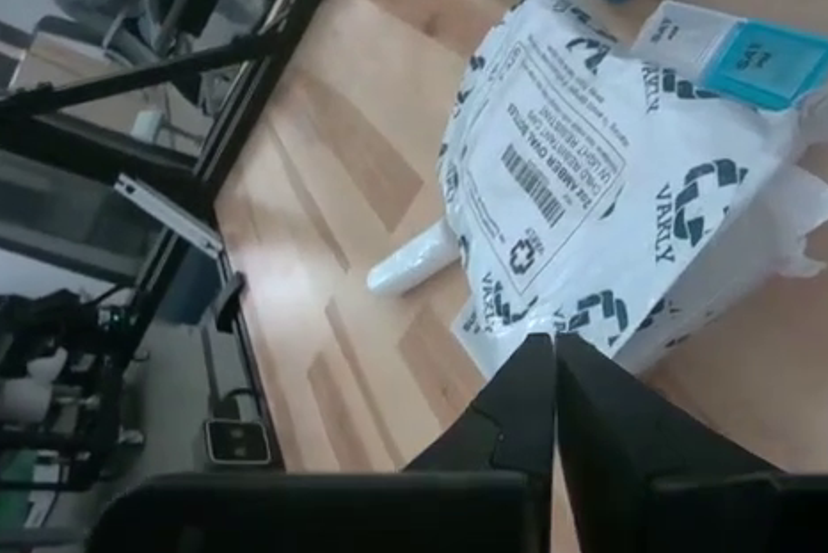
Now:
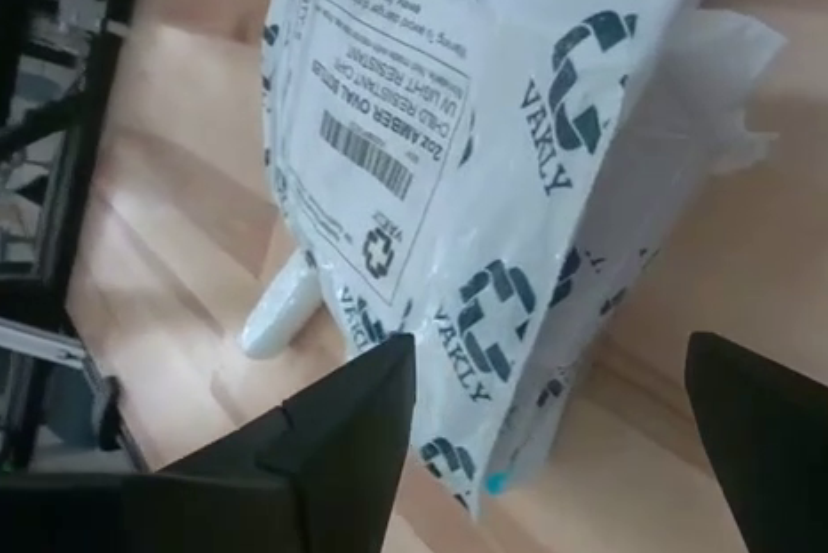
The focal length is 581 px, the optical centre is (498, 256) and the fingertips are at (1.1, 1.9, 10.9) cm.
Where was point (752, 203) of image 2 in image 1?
[808, 302]
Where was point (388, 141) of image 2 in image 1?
[552, 182]
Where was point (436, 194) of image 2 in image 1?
[577, 231]
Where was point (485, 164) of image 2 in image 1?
[619, 225]
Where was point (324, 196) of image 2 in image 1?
[491, 202]
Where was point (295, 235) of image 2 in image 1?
[456, 220]
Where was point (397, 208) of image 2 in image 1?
[545, 230]
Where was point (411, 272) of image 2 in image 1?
[543, 278]
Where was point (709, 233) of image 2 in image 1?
[767, 314]
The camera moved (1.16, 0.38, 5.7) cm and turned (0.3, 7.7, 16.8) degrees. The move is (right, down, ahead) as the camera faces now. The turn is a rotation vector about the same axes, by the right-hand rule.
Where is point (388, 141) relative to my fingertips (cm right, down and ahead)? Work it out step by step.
Match in image 1: (552, 182)
Lens distortion: small
Without the rotation = (552, 182) rotated by (-0.3, -7.7, -16.8) degrees = (452, 184)
Parallax in x = 452 - 388 = 64 px
Pixels from centre = 452 - 498 = -46 px
Depth = (focal length * move right - pixels from centre * move ahead) / parallax = (581 * 1.16 - (-46) * 5.7) / 64 = (673.96 - (-262.2)) / 64 = 936.16 / 64 = 14.6 cm
Right of the camera = (x - centre x) * depth / focal length = (388 - 498) * 14.6 / 581 = -2.8 cm
Down from the camera = (y - centre y) * depth / focal length = (141 - 256) * 14.6 / 581 = -2.9 cm
From the fingertips = (right, down, depth) - fingertips = (-2.8, -2.9, 14.6) - (1.1, 1.9, 10.9) = (-3.9, -4.8, 3.7) cm
Between the fingers? no
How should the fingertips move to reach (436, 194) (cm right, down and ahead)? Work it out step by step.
Match in image 1: (577, 231)
Lens distortion: small
Without the rotation = (577, 231) rotated by (-0.3, -7.7, -16.8) degrees = (489, 224)
Parallax in x = 489 - 436 = 53 px
Pixels from centre = 489 - 498 = -9 px
Depth = (focal length * move right - pixels from centre * move ahead) / parallax = (581 * 1.16 - (-9) * 5.7) / 53 = (673.96 - (-51.3)) / 53 = 725.26 / 53 = 13.7 cm
Right of the camera = (x - centre x) * depth / focal length = (436 - 498) * 13.7 / 581 = -1.5 cm
Down from the camera = (y - centre y) * depth / focal length = (194 - 256) * 13.7 / 581 = -1.5 cm
From the fingertips = (right, down, depth) - fingertips = (-1.5, -1.5, 13.7) - (1.1, 1.9, 10.9) = (-2.6, -3.4, 2.8) cm
Between the fingers? no
